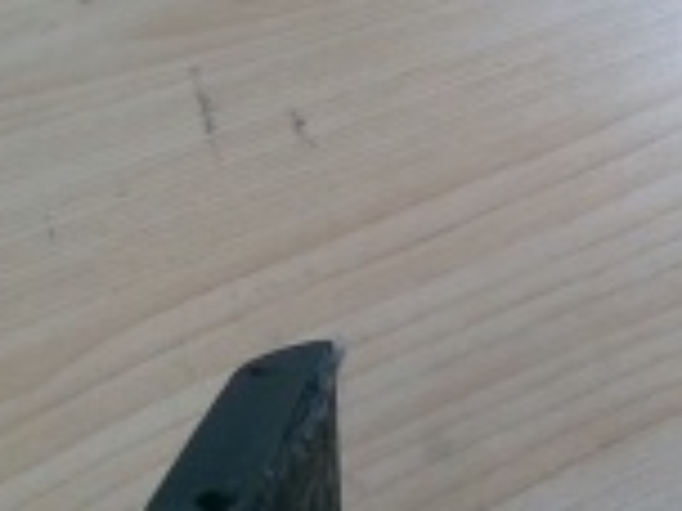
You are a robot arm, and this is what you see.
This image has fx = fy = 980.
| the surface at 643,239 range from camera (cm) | 19.6 |
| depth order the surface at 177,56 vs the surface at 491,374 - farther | surface at 177,56 |
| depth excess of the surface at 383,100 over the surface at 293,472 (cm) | 16.1 |
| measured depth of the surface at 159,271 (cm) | 22.3 |
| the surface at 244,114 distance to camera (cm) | 25.4 |
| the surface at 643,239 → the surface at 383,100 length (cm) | 7.9 |
